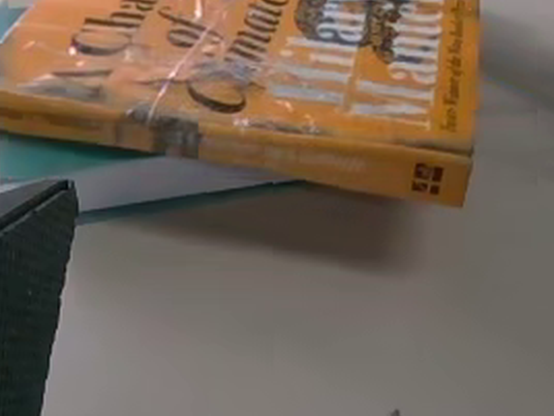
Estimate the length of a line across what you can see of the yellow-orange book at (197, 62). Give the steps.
Real size ~ 22.9 cm
Edge pixels: (7, 35), (475, 102)
Size in the image = sqrt((475 - 7)**2 + (102 - 35)**2) = 473 px
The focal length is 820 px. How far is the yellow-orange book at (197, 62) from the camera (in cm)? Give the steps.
Distance from the camera = focal length * real size / size in the image = 820 * 22.9 / 473 = 39.7 cm
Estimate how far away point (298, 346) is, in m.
0.33
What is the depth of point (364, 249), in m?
0.38
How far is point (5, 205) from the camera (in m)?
0.09
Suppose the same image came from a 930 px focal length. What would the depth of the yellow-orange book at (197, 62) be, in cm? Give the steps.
Distance from the camera = focal length * real size / size in the image = 930 * 22.9 / 473 = 45.0 cm
